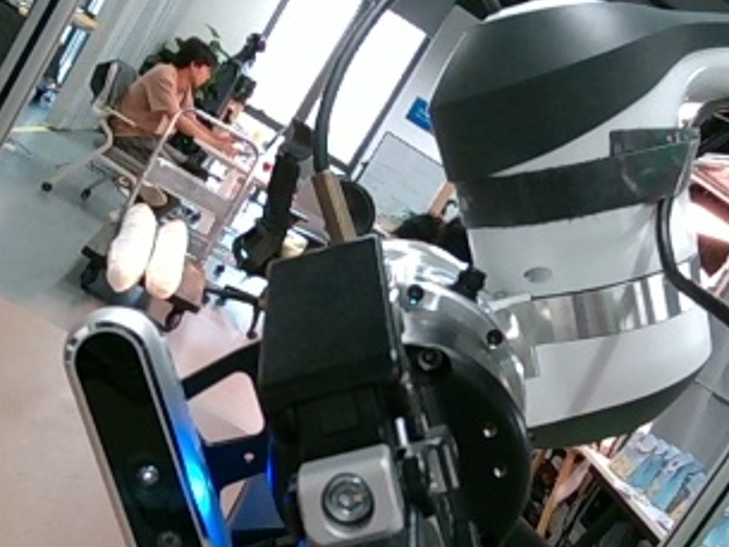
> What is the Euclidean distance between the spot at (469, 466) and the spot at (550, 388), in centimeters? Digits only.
14.6
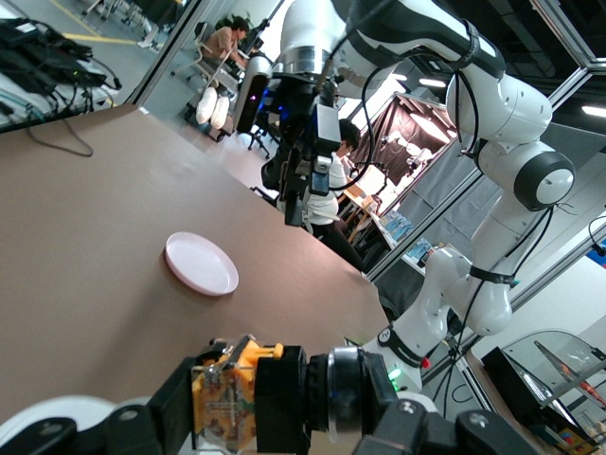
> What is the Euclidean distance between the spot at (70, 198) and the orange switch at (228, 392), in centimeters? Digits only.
73.7
